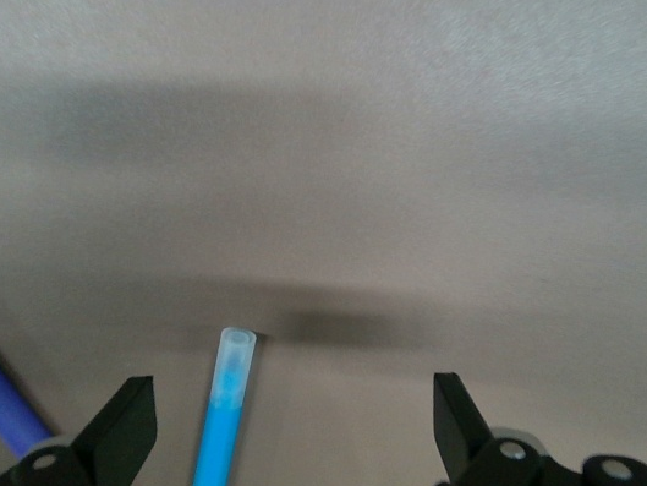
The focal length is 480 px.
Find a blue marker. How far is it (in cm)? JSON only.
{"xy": [237, 342], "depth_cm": 21.0}
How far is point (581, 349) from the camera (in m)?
0.212
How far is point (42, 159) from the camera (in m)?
0.197
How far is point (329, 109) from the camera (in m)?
0.188
